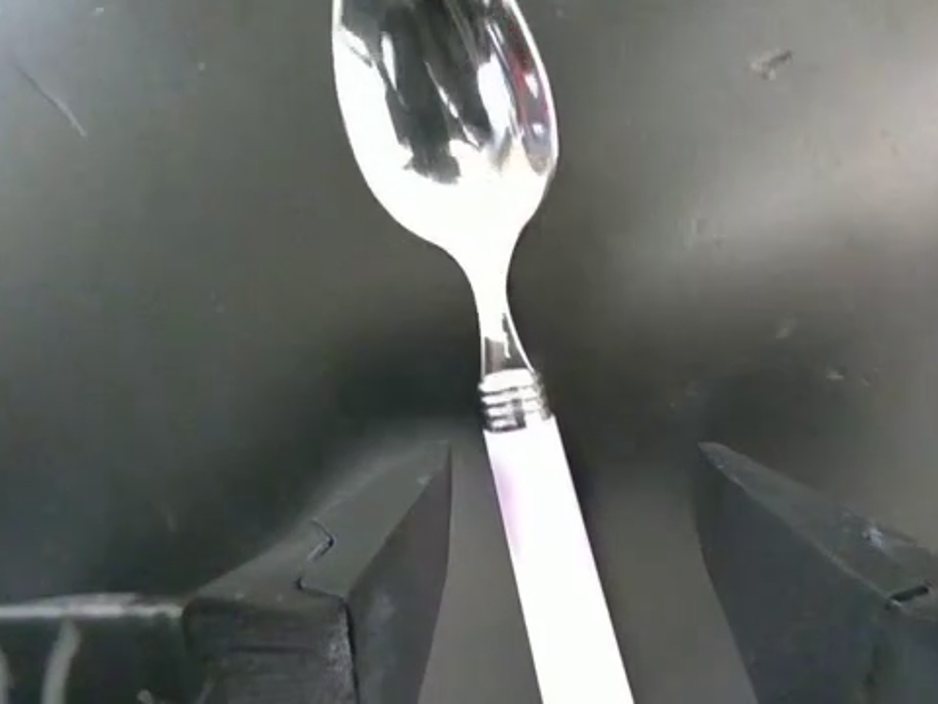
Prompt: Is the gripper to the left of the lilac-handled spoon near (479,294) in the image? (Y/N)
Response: N

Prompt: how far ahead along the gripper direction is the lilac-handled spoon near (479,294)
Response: Around 0.5 inches to go.

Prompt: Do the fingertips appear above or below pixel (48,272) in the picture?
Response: In the picture, the fingertips are below pixel (48,272).

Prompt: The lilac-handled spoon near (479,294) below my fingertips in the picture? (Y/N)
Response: N.

